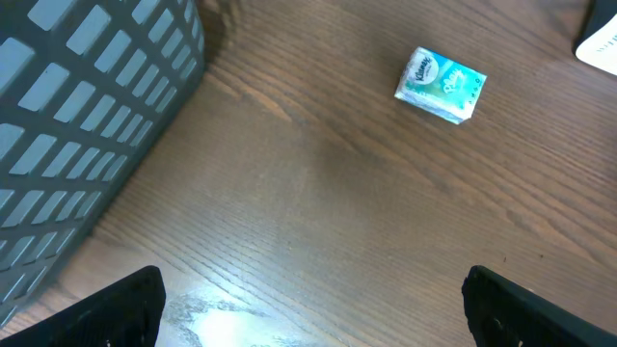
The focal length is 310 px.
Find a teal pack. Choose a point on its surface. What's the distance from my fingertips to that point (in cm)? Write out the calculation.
Where the fingertips would meet: pixel (307, 285), depth: about 9.5 cm
Teal pack: pixel (440, 86), depth: about 30.6 cm
Forward = object depth - fingertip depth = 30.6 - 9.5 = 21.1 cm
Right of the fingertips: about 12.8 cm
Down from the fingertips: about -12.0 cm
Straight-line distance = sqrt(forward^2 + right^2 + down^2) = sqrt(21.1^2 + 12.8^2 + (-12.0)^2) = 27.4 cm
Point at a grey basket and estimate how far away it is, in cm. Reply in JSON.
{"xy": [101, 58], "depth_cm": 17.7}
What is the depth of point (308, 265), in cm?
31.0
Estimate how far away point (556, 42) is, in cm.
34.8
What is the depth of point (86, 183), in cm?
23.7
